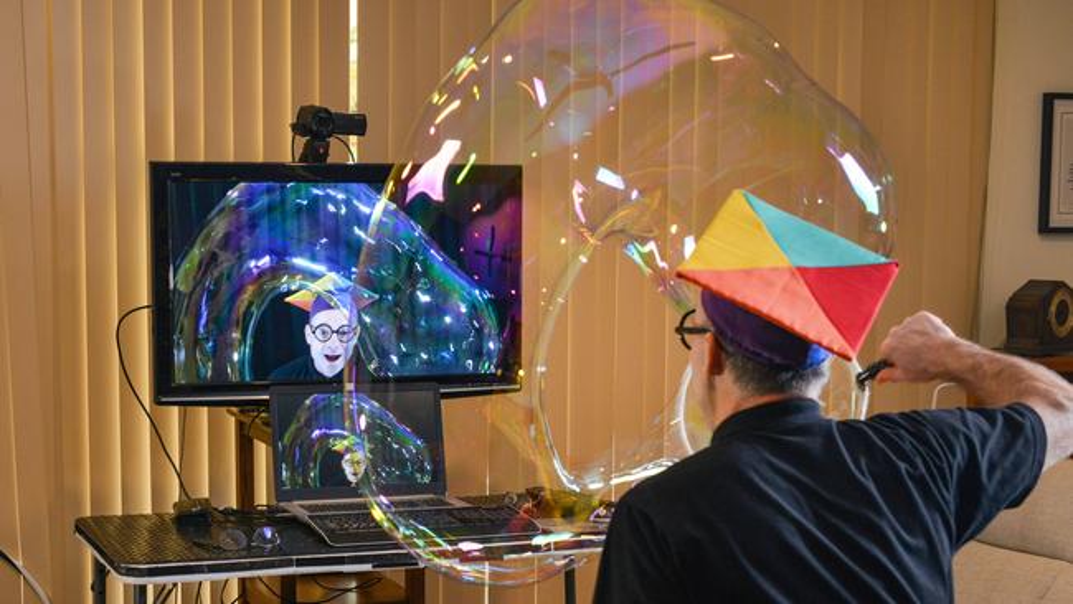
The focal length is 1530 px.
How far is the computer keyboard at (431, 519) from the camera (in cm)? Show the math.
Edge pixels: (314, 530), (535, 522)
Actual span ≈ 32.8 cm
Apparent span = √((535 - 314)² + (530 - 522)²) = 221 px
Distance = focal length × actual span / apparent span = 1530 × 32.8 / 221 = 227.1 cm
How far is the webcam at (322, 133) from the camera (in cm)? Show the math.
Edge pixels: (290, 129), (367, 129)
Actual span ≈ 14.2 cm
Apparent span = 367 - 290 = 77 px
Distance = focal length × actual span / apparent span = 1530 × 14.2 / 77 = 282.2 cm
